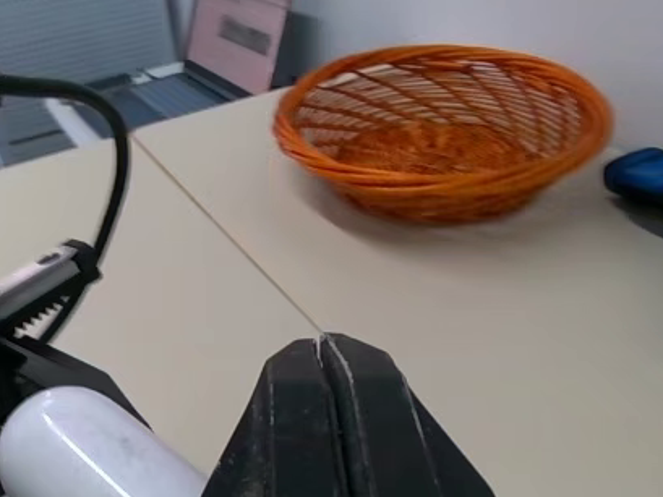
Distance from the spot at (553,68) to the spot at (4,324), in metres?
0.566 m

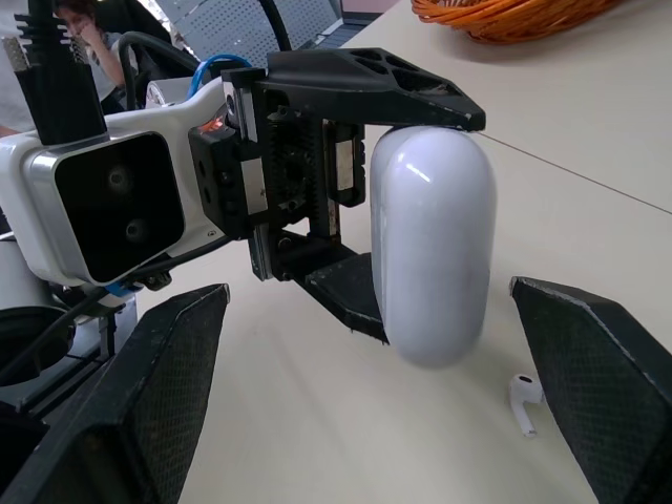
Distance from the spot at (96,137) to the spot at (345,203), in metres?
0.094 m

